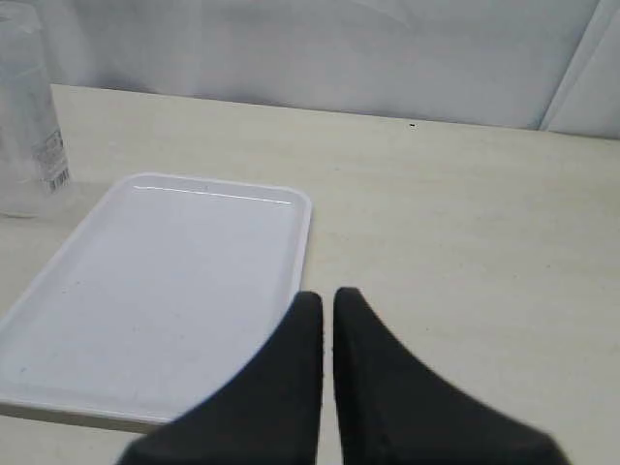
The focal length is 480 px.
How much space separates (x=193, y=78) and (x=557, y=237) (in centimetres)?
49.3

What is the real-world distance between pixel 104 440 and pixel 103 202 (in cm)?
23.1

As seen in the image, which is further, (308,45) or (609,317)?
(308,45)

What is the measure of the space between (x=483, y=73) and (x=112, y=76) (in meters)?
0.507

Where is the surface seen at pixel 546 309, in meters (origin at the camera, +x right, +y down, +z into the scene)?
(0.188, 0.076, 0.379)

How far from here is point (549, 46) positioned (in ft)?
2.006

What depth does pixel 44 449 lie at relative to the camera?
10.12 inches

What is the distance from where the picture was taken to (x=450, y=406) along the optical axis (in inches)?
2.54

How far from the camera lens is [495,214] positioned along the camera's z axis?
48.3 centimetres

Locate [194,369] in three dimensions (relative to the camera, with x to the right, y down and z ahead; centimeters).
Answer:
(-7.2, 9.8, 30.2)

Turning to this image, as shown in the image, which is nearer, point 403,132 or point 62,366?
point 62,366

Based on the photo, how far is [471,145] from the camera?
61.3 cm

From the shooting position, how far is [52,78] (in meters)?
0.680

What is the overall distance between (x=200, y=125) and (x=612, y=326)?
47.7 cm

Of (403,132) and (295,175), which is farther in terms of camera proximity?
(403,132)

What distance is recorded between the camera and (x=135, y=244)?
401 mm

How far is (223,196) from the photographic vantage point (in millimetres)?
468

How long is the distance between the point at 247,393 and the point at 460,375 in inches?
11.20

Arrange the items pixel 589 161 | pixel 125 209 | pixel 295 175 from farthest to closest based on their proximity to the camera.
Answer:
pixel 589 161 → pixel 295 175 → pixel 125 209

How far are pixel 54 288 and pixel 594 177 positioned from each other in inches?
22.45

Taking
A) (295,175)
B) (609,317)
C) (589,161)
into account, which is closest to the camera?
(609,317)

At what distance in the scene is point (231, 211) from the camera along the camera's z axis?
448 mm

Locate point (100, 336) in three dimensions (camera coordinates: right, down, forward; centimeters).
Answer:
(-13.8, 8.2, 31.9)
